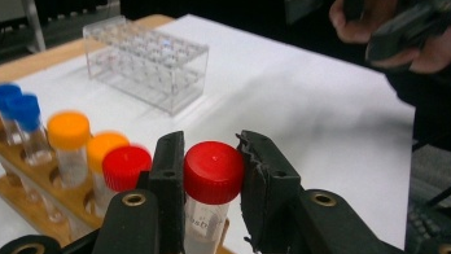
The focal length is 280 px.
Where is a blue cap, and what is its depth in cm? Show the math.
Pixel: (23, 110)
Edges: (21, 96), (28, 131)
Apparent size = √((28 - 21)² + (131 - 96)²) = 36 px
Actual size ≈ 2.0 cm
Distance = focal length · actual size / apparent size = 280 · 2.0 / 36 = 15.6 cm
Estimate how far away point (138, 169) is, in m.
0.113
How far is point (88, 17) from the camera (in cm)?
239.7
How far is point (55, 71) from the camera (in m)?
0.432
